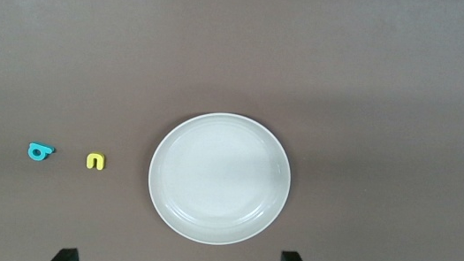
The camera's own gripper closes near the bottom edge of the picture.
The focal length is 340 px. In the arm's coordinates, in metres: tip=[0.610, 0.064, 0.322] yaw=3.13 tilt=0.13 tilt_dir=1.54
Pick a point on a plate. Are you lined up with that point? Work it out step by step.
Plate: pixel (219, 176)
Spot straight below the gripper: (195, 123)
Gap right in the picture ≈ 0.033 m
Gap up in the picture ≈ -0.083 m
Picture right, in the arm's axes = (cos(yaw), sin(yaw)) = (cos(3.13), sin(3.13)) = (-1.000, 0.012)
Picture up, in the arm's axes = (-sin(yaw), cos(yaw)) = (-0.012, -1.000)
Move = gap right × picture right + gap up × picture up = 0.033 × (-1.000, 0.012) + (-0.083) × (-0.012, -1.000) = (-0.032, 0.083) m
Target = tip + move = (0.610, 0.064) + (-0.032, 0.083) = (0.578, 0.147) m
Length of the move = √((-0.032)² + 0.083²) = 0.089 m
Lined up (within 0.02 m)? 0.089 ≥ 0.02, so no
